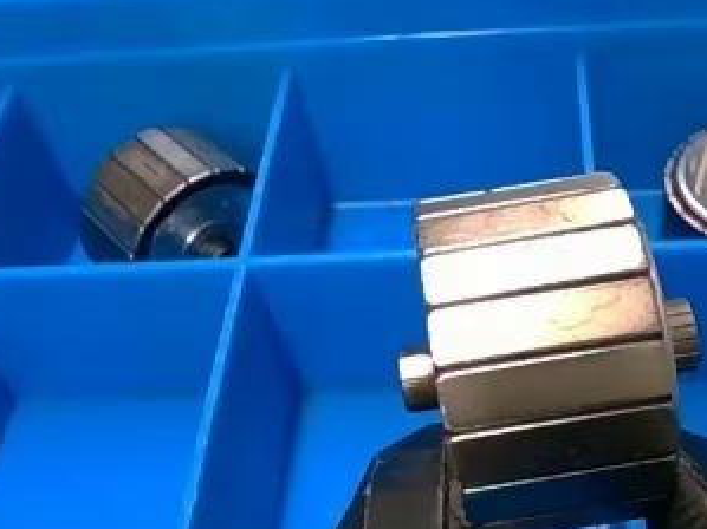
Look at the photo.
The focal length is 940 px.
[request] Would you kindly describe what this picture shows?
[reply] A shiny, ribbed metal cylinder is in the foreground over a blue divided tray, with other metal parts resting in some of its compartments.
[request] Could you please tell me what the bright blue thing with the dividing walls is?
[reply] A compartmented plastic tray
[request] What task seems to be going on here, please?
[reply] Metal parts seem to be being picked from or sorted into a divided tray.
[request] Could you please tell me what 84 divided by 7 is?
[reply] 84 divided by 7 is 12.
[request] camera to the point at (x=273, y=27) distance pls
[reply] approximately 16.2 centimetres
